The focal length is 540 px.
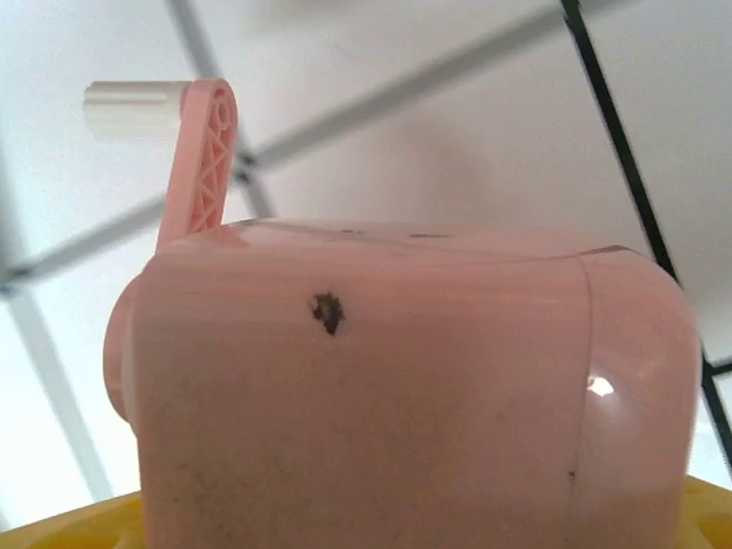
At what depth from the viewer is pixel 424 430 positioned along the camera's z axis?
0.054 m

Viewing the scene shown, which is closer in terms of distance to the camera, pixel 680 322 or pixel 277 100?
pixel 680 322

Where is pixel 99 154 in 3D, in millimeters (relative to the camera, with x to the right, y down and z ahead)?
(-86, -39, 179)

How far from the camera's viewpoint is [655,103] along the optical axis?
0.135m

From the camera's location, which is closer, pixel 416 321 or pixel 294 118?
pixel 416 321

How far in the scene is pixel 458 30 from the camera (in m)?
0.145

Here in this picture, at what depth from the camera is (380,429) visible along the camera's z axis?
5.5cm

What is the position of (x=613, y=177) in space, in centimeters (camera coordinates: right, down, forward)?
(6.4, -2.5, 13.9)

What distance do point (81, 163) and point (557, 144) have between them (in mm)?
148

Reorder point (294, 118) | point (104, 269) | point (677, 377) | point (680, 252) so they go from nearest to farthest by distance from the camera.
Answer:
point (677, 377) < point (680, 252) < point (294, 118) < point (104, 269)

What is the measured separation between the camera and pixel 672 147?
134mm

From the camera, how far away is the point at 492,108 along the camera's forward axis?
0.476 ft

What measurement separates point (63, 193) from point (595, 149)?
166 millimetres

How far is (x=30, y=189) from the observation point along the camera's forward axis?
0.188 m

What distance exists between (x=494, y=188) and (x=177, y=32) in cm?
10.6

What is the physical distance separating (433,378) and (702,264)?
0.115 m

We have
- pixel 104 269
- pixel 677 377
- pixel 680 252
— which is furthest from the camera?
pixel 104 269

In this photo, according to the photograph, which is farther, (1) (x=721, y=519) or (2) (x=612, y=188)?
(2) (x=612, y=188)

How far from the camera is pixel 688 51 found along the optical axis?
5.18 inches

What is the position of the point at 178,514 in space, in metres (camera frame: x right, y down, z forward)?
(-0.021, 0.026, 0.059)

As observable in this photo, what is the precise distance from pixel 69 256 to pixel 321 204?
92mm

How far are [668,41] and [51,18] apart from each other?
0.597ft

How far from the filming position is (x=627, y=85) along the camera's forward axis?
0.446ft
